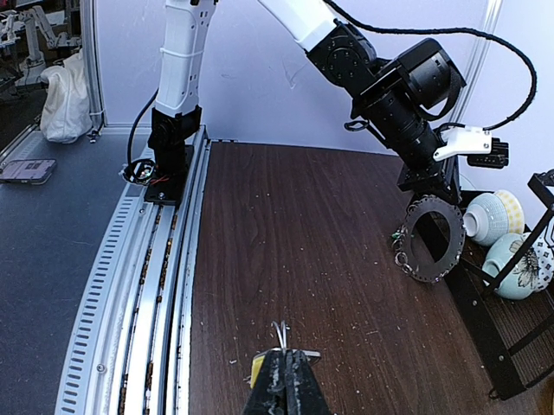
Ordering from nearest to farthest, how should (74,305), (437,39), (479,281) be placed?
(74,305)
(479,281)
(437,39)

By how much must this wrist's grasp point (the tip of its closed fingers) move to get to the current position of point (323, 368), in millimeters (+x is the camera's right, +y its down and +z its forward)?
(51, 145, 226)

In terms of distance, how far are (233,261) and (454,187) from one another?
1.080 ft

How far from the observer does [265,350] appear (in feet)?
1.081

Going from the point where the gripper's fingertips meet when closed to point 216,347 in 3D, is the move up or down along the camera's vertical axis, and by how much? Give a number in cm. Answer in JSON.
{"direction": "down", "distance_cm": 11.8}

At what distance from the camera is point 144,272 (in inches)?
15.18

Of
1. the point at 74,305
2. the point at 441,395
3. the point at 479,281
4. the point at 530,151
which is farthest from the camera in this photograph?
the point at 530,151

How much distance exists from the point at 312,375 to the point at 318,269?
37.1 centimetres

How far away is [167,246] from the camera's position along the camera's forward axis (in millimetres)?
429

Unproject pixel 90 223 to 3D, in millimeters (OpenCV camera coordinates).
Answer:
(-323, 31, 427)

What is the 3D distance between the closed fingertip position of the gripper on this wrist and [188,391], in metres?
0.261

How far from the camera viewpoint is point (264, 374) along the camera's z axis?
74 mm

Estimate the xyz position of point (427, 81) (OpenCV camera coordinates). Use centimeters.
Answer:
(15.4, -13.0, 26.4)

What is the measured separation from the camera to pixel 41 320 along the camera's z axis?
283mm

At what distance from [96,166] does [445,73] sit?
0.640m

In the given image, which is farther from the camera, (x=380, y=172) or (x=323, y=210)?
(x=380, y=172)

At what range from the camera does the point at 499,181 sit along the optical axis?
61.3 cm

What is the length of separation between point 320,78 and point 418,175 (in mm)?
448

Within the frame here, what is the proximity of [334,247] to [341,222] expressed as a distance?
2.59 inches

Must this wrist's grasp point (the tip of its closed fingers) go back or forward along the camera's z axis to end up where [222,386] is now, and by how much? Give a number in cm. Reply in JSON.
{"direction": "forward", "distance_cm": 19.4}

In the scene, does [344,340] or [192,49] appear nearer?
[344,340]

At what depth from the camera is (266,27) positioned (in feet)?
1.917

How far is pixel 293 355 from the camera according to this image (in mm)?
84

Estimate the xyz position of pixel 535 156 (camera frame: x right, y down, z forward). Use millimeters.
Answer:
(590, -113, 496)

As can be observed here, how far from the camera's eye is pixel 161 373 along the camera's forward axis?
0.928 feet

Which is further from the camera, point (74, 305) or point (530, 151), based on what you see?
point (530, 151)

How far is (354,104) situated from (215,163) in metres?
0.364
